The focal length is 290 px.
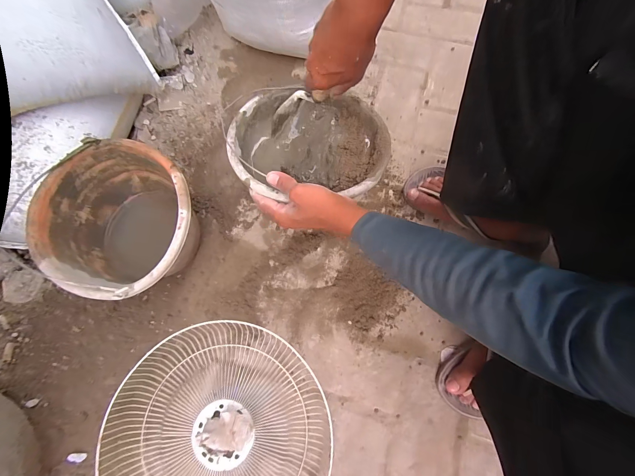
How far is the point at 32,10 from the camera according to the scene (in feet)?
1.396

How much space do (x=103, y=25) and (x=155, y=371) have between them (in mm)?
602

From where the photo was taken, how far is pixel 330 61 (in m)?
0.364

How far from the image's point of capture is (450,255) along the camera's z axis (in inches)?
11.82

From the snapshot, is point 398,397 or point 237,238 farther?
point 237,238

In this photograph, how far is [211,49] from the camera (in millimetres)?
708

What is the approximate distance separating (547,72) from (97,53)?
0.634 m

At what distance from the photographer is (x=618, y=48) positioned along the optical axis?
8.70 inches

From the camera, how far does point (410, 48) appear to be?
0.720m

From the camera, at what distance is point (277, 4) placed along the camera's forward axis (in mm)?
543

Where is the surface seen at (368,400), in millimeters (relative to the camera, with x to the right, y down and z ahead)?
(89, 282, 507)

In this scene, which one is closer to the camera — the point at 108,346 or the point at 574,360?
the point at 574,360

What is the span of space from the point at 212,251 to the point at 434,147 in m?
0.522

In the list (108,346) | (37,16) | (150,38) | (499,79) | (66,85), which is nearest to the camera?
(499,79)

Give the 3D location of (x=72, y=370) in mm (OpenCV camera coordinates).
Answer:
(-431, 234, 514)

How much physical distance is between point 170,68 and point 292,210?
1.786 ft

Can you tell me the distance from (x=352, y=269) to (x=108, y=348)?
469mm

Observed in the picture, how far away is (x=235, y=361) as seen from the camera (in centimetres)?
52.2

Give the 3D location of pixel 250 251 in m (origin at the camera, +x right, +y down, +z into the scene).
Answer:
(-0.134, 0.028, 0.588)

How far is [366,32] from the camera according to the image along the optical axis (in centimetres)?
33.0

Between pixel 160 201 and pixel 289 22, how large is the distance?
440 millimetres

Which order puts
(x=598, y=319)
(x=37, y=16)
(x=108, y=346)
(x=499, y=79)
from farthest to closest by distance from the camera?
(x=108, y=346), (x=37, y=16), (x=499, y=79), (x=598, y=319)
